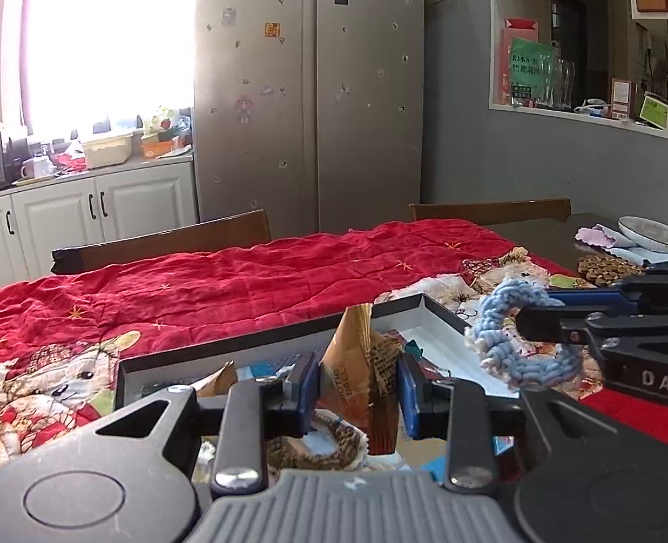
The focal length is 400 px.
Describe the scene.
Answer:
A dark gripper holds a shiny golden-brown packet above an open box of assorted items on a table with a red quilted cover. Another gripper at the right holds a light blue braided loop. Behind the table are wooden chair backs, a large silver fridge, white cabinets and a bright window.
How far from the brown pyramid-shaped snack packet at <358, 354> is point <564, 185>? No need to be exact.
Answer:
119 centimetres.
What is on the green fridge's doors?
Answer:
The fridge is silver-grey rather than green, and its doors have small stickers or magnets on them.
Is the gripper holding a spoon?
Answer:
No, it isn't.
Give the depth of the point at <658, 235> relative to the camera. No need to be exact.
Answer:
67 centimetres.
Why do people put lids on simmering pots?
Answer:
A lid traps heat and steam, so food cooks faster and less liquid boils away.
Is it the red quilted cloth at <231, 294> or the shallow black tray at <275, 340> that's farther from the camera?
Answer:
The red quilted cloth.
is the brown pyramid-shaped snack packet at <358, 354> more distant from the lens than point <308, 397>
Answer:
Yes.
